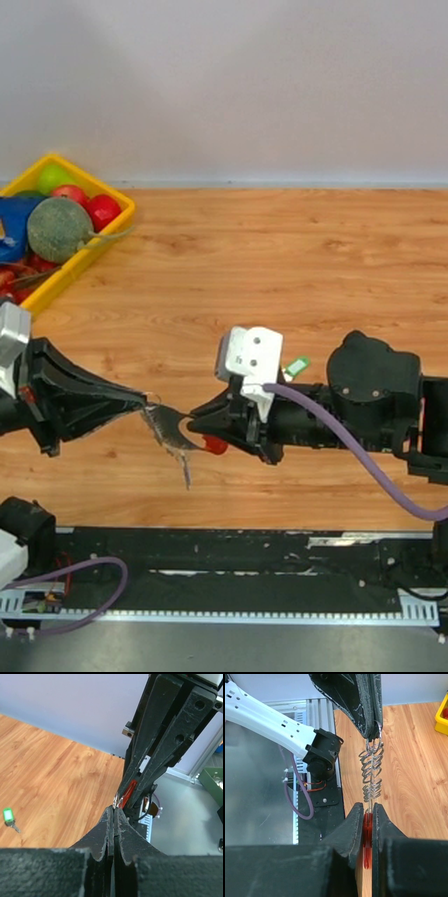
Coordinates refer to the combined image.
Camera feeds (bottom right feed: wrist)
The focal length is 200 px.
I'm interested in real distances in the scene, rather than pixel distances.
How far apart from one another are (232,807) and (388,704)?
617mm

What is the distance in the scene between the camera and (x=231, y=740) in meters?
0.67

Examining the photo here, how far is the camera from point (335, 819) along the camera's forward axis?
1.693ft

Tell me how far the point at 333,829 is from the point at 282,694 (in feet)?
1.62

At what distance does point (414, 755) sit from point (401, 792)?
0.443 ft

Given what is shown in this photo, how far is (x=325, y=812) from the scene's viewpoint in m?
0.53

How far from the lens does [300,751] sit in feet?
1.45

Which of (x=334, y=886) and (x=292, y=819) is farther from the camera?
(x=292, y=819)

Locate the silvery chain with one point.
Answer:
(372, 774)

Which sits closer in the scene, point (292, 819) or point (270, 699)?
point (292, 819)

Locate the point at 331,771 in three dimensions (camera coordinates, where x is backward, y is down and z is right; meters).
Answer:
(-0.540, -0.038, -0.011)

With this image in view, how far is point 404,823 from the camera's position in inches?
19.46

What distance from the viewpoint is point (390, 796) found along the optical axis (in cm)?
53.1

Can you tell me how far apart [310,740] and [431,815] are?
0.35 metres

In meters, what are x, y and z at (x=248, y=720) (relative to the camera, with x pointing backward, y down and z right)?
(-0.413, -0.126, -0.167)

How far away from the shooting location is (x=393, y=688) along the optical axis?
0.68 metres

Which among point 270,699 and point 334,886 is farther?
point 270,699

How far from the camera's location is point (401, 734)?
2.043 feet
